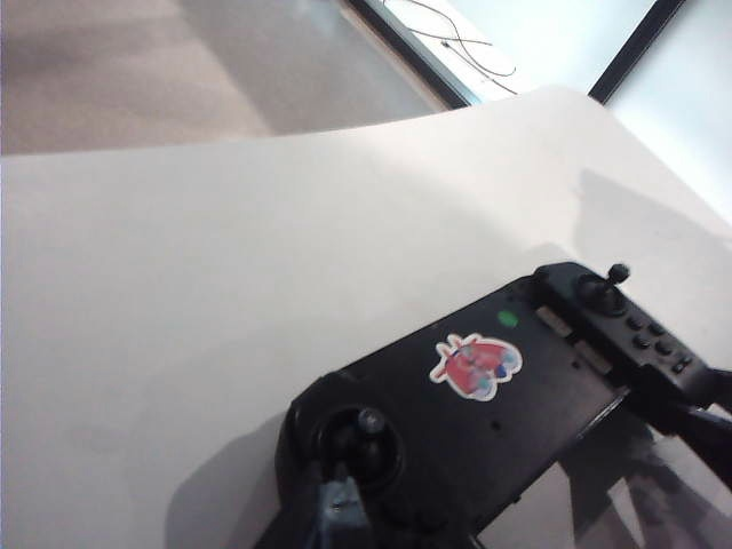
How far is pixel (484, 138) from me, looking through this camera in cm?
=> 43.7 cm
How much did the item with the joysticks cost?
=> Can't tell from the photo.
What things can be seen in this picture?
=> A black controller-like device with joysticks, buttons and stickers, a white tabletop, a thin dark cable, and dark frame bars.
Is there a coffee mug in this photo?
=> No, there isn't.
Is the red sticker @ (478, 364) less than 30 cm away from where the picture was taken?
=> Yes
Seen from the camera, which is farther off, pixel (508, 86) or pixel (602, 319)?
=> Pixel (508, 86)
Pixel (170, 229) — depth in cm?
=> 26.5 cm
